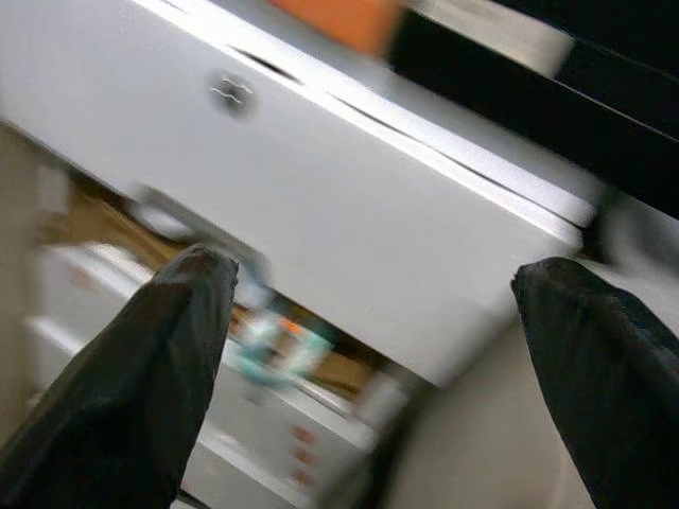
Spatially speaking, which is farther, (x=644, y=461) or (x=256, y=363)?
(x=256, y=363)

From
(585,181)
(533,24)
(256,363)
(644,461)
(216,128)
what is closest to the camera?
(644,461)

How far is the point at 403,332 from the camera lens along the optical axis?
323 mm

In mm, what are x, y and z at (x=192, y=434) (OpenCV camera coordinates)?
(-26, 33, 77)

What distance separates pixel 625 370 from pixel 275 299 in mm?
337

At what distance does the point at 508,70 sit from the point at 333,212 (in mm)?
132

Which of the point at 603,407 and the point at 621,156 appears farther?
the point at 621,156

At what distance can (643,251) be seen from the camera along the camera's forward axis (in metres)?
0.249

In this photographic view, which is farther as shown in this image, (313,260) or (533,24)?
(313,260)

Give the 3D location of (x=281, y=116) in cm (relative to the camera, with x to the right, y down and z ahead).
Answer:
(-3.5, -8.3, 26.8)

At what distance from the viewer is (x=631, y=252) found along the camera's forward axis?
0.826 ft

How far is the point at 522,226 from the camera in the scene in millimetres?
249

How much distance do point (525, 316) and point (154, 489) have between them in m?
0.080

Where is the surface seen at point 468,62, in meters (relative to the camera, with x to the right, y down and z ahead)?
(0.067, -0.098, 0.224)

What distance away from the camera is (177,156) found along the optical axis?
31.5cm

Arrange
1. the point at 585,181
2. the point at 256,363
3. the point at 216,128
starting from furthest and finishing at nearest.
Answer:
the point at 256,363
the point at 216,128
the point at 585,181

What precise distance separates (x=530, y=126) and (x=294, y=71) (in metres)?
0.139

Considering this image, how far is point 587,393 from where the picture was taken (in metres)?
0.074

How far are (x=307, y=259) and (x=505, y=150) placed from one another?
0.500 feet

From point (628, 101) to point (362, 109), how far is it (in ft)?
0.442

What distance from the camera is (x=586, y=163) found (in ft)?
0.760

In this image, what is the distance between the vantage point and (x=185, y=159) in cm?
31.5

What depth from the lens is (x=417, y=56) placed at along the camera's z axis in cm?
23.4
